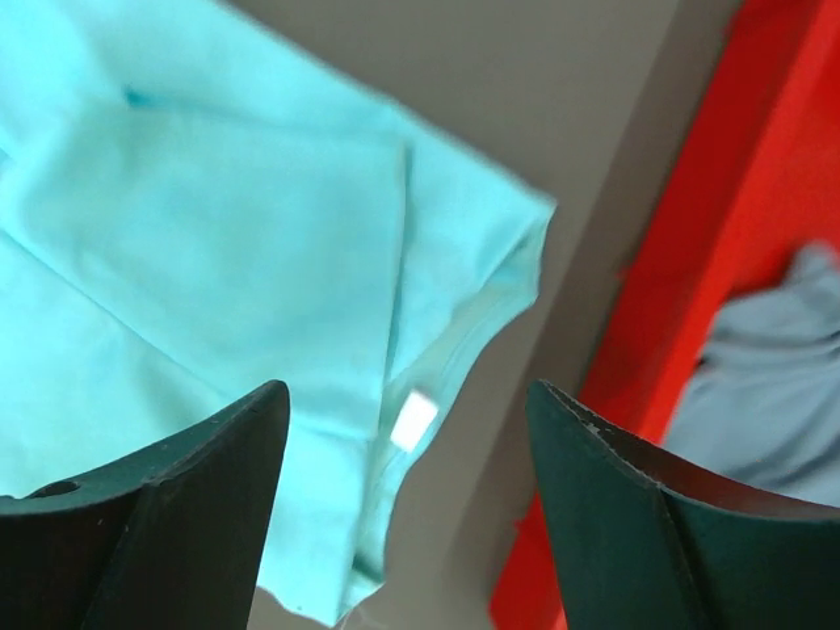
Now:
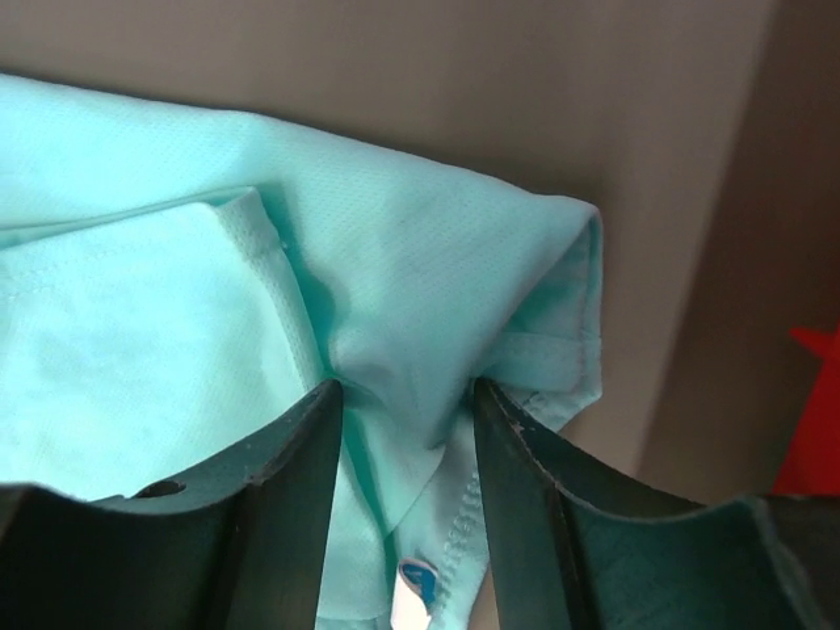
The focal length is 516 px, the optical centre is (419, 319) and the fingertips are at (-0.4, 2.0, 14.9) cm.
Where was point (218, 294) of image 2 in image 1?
[355, 200]
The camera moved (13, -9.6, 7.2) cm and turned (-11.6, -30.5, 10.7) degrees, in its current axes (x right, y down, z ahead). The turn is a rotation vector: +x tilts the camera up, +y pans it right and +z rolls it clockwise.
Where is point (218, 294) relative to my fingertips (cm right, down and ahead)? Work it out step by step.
In image 1: (355, 200)
Lens distortion: small
With the camera's turn undone = (355, 200) rotated by (11.6, 30.5, -10.7) degrees = (611, 56)
Shift in x = 611 - 218 = 393 px
Pixels from centre = 611 - 419 = 192 px
Depth = (focal length * move right - pixels from centre * move ahead) / shift = (516 * 13 - 192 * 7.2) / 393 = (6708 - 1382.4) / 393 = 5325.6 / 393 = 13.6 cm
Right of the camera = (x - centre x) * depth / focal length = (218 - 419) * 13.6 / 516 = -5.3 cm
Down from the camera = (y - centre y) * depth / focal length = (294 - 319) * 13.6 / 516 = -0.7 cm
From the fingertips = (right, down, depth) - fingertips = (-5.3, -0.7, 13.6) - (-0.4, 2.0, 14.9) = (-4.9, -2.7, -1.3) cm
If I closed now, would that point be between the fingertips? no
